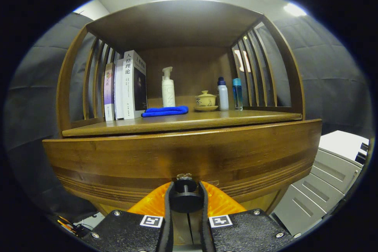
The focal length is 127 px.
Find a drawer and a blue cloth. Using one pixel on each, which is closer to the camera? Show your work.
Drawer: at (183, 157), depth ≈ 14.7 cm
Blue cloth: at (164, 111), depth ≈ 38.4 cm
Depths: 14.7 < 38.4
Answer: drawer
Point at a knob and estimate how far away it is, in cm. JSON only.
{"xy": [185, 197], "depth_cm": 11.4}
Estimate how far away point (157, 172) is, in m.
0.15
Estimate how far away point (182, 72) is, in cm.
49.9
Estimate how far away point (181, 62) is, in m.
0.49
